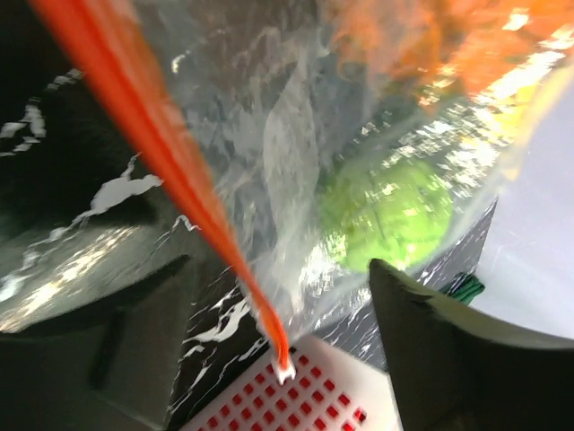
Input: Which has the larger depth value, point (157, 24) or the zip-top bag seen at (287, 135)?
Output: It would be the zip-top bag seen at (287, 135).
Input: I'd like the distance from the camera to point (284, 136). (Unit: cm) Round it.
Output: 18 cm.
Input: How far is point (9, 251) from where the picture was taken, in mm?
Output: It's about 122 mm away.
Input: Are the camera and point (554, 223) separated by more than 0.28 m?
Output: yes
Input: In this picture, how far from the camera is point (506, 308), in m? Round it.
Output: Around 0.74 m.
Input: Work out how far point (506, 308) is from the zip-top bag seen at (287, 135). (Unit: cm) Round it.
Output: They're about 77 cm apart.
